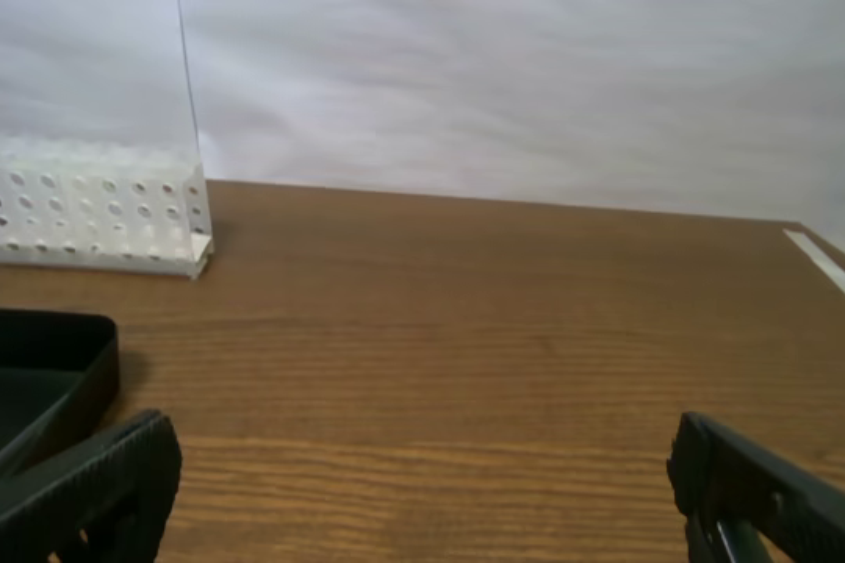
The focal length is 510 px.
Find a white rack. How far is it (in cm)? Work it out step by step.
Position in the image: (66, 204)
Opposite edges: (69, 267), (77, 140)
Span in pixels = √((77 − 69)² + (267 − 140)²) = 127 px
Real span ≈ 10.5 cm
Distance from the camera = focal length × real span ÷ span in pixels = 510 × 10.5 ÷ 127 = 42.2 cm
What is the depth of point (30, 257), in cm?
42.3
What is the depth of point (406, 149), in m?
0.603
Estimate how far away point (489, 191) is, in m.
0.640
